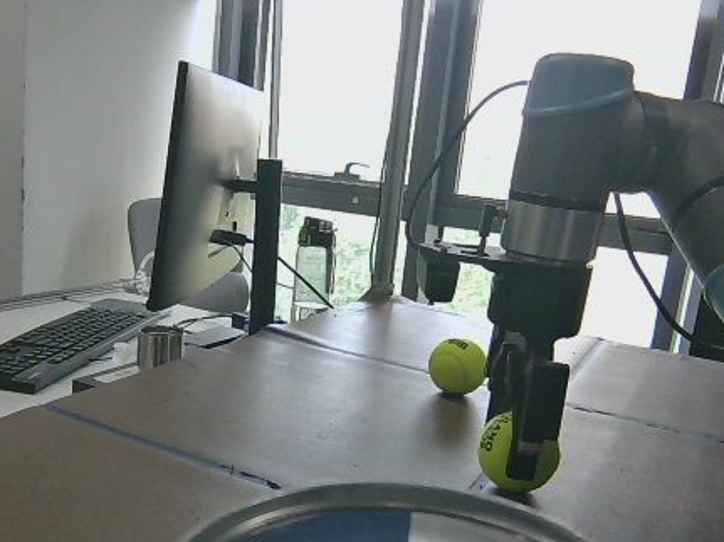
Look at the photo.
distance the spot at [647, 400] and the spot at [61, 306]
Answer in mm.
1093 mm
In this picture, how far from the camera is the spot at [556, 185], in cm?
58.0 cm
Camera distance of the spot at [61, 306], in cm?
151.6 cm
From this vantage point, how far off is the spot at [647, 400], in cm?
97.2 cm
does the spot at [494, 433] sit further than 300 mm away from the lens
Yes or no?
Yes
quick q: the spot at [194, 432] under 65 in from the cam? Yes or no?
Yes
